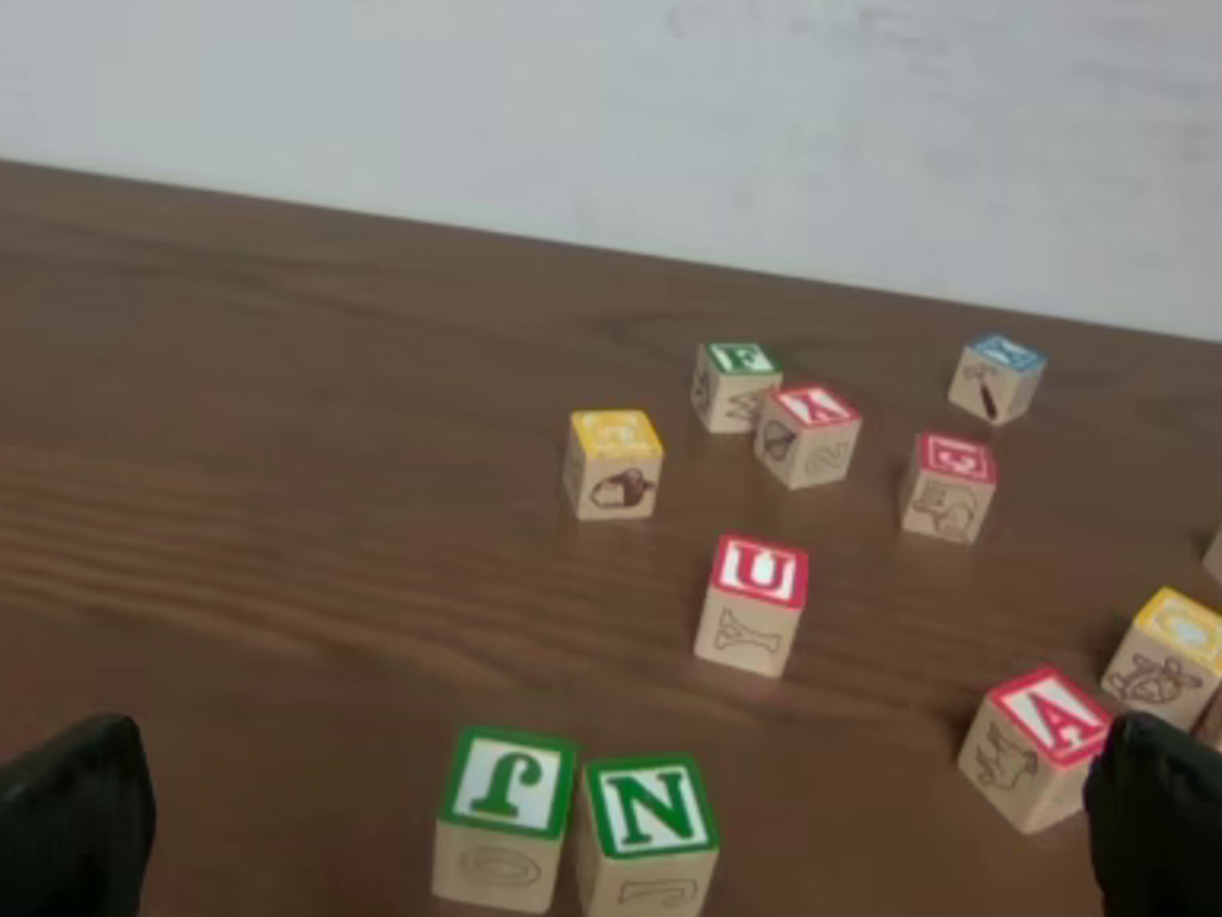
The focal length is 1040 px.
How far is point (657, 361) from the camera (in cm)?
50.3
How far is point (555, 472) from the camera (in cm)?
41.5
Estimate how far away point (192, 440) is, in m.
0.40
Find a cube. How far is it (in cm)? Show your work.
Location: (501, 823)
Opposite edges: (487, 906), (518, 734)
Span in the image = sqrt((518 - 487)^2 + (906 - 734)^2) = 175 px
Actual span ≈ 4.2 cm
Distance from the camera = focal length * actual span / span in the image = 1040 * 4.2 / 175 = 25.0 cm
